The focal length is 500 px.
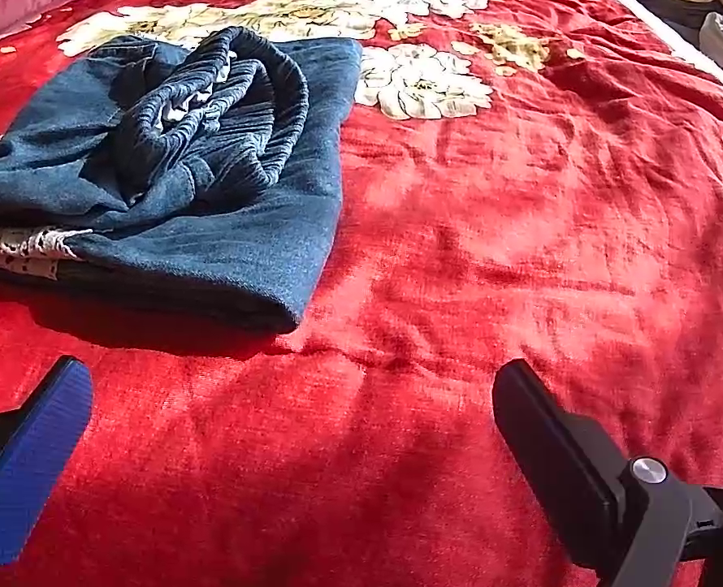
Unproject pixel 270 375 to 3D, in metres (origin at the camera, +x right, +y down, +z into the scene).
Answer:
(-0.031, 0.029, 0.171)

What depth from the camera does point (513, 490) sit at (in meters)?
0.145

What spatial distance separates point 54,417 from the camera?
8.7 centimetres

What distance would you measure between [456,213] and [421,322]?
2.45 inches

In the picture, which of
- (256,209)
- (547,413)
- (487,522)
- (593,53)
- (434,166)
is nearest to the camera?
(547,413)

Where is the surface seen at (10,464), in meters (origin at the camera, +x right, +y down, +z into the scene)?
(-0.059, 0.033, 0.068)

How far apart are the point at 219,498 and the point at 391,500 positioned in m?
0.052

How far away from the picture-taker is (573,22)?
1.490 feet

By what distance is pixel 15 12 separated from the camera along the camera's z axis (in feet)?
1.485

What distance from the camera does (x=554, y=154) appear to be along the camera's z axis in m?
0.260

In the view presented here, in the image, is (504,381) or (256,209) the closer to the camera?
(504,381)

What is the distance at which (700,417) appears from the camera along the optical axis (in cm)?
15.6

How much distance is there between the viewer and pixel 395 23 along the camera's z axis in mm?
381

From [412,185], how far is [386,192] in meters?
0.016

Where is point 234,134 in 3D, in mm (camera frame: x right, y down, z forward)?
(-56, -71, 210)

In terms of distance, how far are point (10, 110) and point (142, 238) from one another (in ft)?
0.708

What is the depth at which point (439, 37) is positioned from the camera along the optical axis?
360 millimetres

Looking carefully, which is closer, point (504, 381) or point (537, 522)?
point (504, 381)

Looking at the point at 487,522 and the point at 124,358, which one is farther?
the point at 124,358

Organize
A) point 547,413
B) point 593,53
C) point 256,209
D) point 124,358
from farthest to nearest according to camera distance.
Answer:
point 593,53 > point 256,209 > point 124,358 > point 547,413

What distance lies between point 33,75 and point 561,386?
0.410 m

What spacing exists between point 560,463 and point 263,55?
22.9 cm

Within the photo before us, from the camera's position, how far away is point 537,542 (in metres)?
0.134
